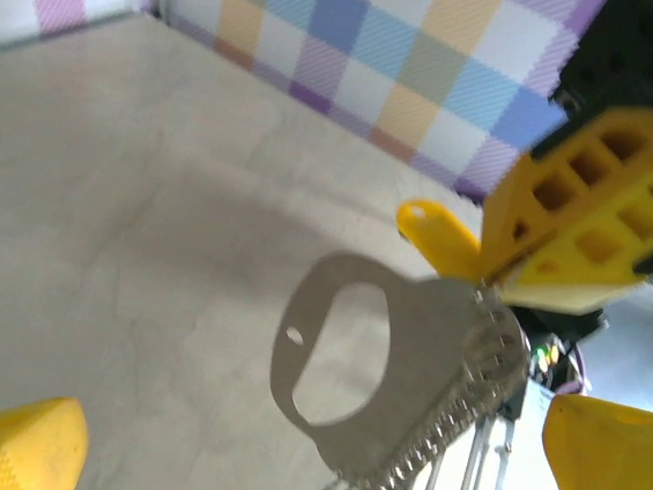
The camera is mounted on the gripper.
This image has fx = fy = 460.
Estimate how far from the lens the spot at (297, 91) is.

85.2 cm.

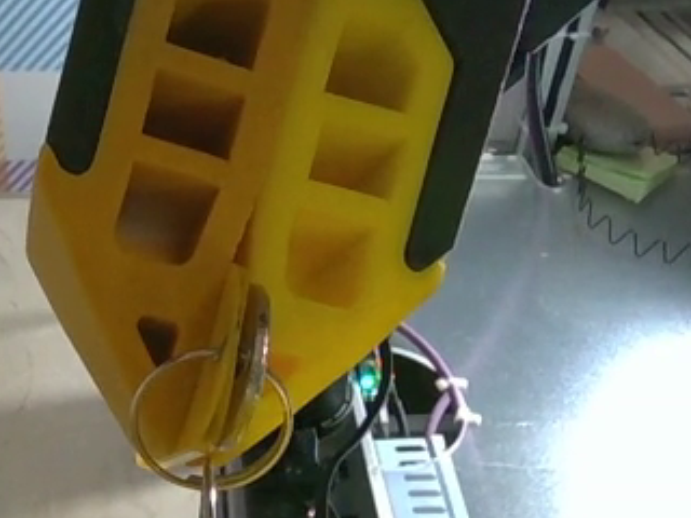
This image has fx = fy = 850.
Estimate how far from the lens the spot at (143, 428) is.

9.6 cm.

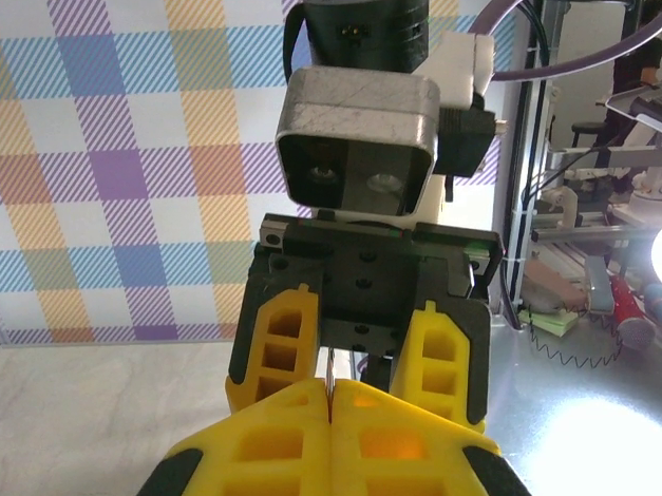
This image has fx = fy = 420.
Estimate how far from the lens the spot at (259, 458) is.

7.3 cm.

